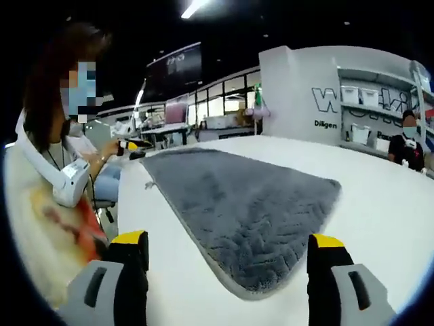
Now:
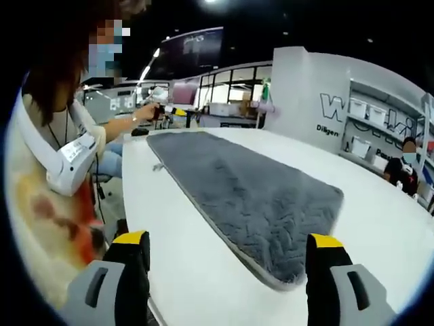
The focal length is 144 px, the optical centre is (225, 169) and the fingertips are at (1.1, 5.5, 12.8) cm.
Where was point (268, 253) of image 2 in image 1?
[234, 257]
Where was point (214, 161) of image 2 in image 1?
[202, 172]
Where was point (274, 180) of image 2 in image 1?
[260, 182]
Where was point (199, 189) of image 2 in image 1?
[183, 199]
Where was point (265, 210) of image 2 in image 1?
[242, 213]
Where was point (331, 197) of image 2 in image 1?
[324, 190]
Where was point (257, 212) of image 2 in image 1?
[233, 216]
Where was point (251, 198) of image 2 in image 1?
[229, 203]
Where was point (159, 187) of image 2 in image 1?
[150, 202]
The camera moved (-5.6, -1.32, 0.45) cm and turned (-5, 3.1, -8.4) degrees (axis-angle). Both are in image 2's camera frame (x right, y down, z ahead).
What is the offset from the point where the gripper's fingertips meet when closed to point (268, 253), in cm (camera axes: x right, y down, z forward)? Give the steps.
Match in image 1: (234, 257)
Lens distortion: too large to triangulate
Depth ≈ 13.7 cm
Right of the camera ≈ 4.9 cm
Down from the camera ≈ 9.5 cm
Offset = (right, down, depth) − fingertips = (4.9, 9.5, 13.7) − (1.1, 5.5, 12.8) = (3.8, 4.0, 0.9) cm
Is that point where the fingertips would close? no
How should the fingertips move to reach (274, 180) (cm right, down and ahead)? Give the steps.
Match in image 1: (260, 182)
Lens distortion: too large to triangulate
Depth ≈ 31.2 cm
Right of the camera ≈ 11.3 cm
Down from the camera ≈ 2.5 cm
Offset = (right, down, depth) − fingertips = (11.3, 2.5, 31.2) − (1.1, 5.5, 12.8) = (10.2, -3.0, 18.4) cm
Is that point where the fingertips would close? no
